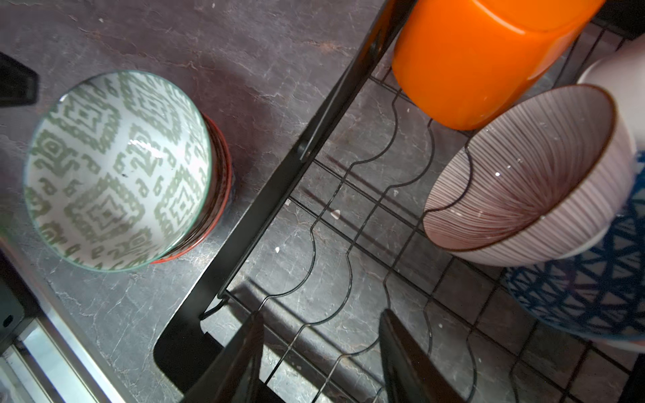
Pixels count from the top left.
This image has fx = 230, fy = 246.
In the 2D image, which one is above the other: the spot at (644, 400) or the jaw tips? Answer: The jaw tips.
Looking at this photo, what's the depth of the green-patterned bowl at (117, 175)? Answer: About 17.9 centimeters.
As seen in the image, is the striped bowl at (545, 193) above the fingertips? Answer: Yes.
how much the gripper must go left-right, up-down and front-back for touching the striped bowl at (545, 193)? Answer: Right 15.3 centimeters, up 2.1 centimeters, forward 7.7 centimeters.
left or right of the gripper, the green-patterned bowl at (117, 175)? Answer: Left.
